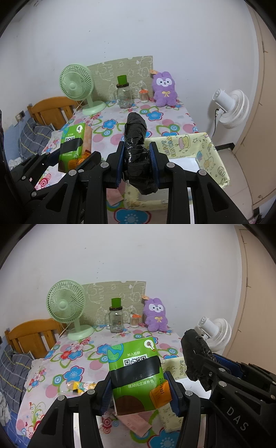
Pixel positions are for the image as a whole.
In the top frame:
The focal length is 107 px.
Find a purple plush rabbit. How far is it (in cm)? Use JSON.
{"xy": [164, 90], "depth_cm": 55.8}
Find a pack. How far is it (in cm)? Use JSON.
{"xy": [72, 144], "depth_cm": 11.8}
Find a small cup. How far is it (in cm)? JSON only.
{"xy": [143, 95], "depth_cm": 63.4}
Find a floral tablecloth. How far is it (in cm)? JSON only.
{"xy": [112, 124], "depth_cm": 49.9}
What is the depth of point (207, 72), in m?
0.57
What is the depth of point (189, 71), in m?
0.59
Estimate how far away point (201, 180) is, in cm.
5.5
